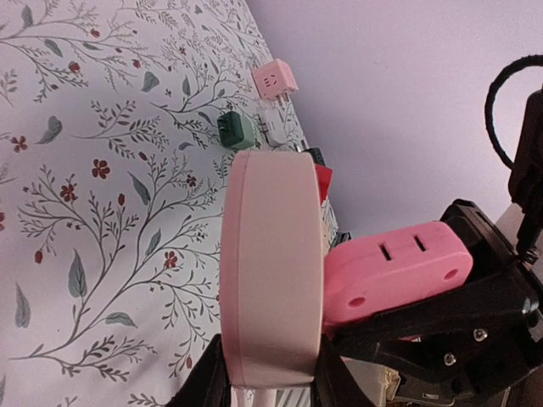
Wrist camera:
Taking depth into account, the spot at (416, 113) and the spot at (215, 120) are 51.4 cm apart.
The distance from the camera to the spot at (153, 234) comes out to 22.7 cm.
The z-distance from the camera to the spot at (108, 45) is 22.4 cm.
